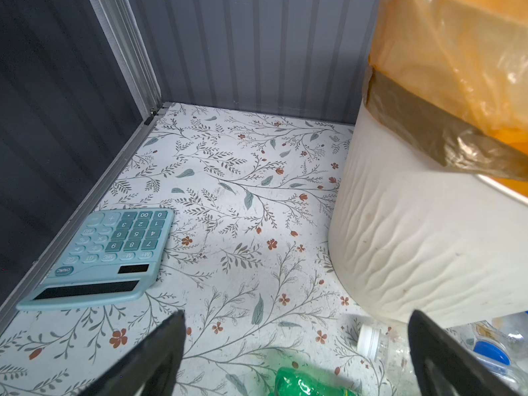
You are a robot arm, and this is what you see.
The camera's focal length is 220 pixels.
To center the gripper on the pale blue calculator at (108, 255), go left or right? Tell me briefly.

Left.

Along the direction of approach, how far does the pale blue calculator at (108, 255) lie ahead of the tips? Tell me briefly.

Looks like 168 mm.

